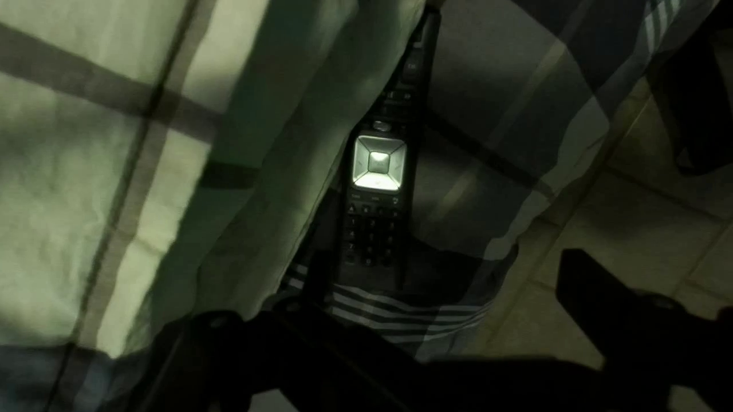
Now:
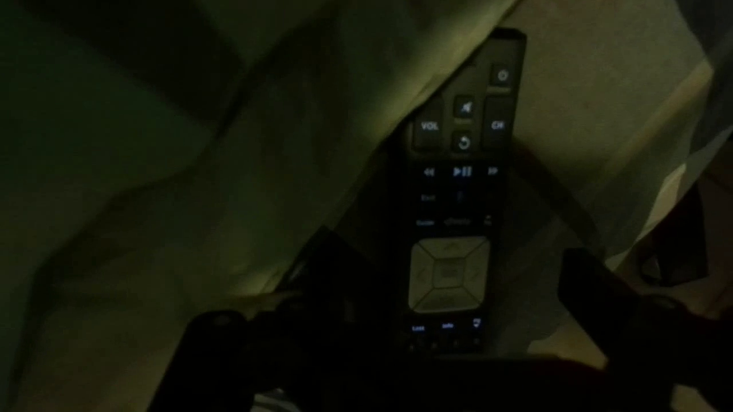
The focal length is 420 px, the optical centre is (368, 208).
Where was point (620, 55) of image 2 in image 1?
[493, 51]
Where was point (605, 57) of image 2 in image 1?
[483, 55]
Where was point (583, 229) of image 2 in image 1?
[498, 162]
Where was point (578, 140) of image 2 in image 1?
[477, 109]
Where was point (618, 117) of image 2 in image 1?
[502, 89]
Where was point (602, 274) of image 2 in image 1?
on the gripper
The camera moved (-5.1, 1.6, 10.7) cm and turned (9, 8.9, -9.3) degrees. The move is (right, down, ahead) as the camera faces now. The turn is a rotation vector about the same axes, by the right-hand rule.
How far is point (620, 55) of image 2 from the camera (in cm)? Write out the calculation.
Same point in image 1: (493, 51)
Lens distortion: small
With the camera's turn undone = (493, 51) rotated by (-9, -8.9, 9.3) degrees = (438, 142)
Disparity in x = 438 - 620 = -182 px
Pixels from centre = 438 - 368 = 70 px
Depth = (focal length * move right - pixels from centre * move ahead) / disparity = (420 * (-5.1) - 70 * 10.7) / (-182) = (-2142 - 749) / (-182) = -2891 / (-182) = 15.9 cm
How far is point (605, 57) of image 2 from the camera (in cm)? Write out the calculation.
Same point in image 1: (483, 55)
Lens distortion: small
With the camera's turn undone = (483, 55) rotated by (-9, -8.9, 9.3) degrees = (428, 143)
Disparity in x = 428 - 605 = -177 px
Pixels from centre = 428 - 368 = 60 px
Depth = (focal length * move right - pixels from centre * move ahead) / disparity = (420 * (-5.1) - 60 * 10.7) / (-177) = (-2142 - 642) / (-177) = -2784 / (-177) = 15.7 cm
